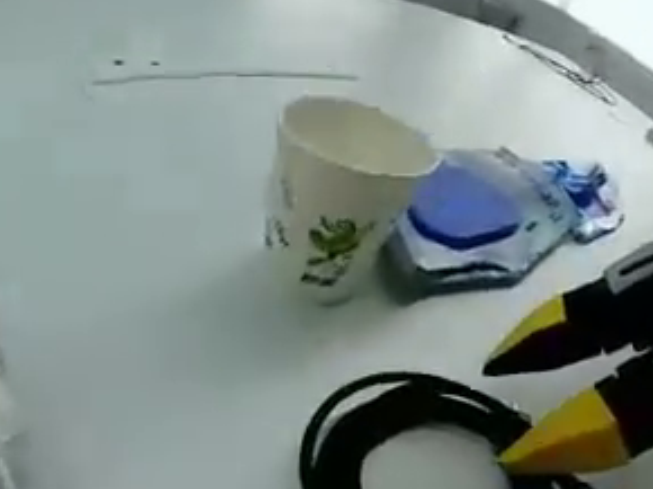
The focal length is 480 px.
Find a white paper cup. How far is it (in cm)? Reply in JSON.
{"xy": [347, 170], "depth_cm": 16.8}
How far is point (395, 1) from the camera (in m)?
1.019
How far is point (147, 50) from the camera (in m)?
0.356
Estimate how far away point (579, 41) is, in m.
2.078
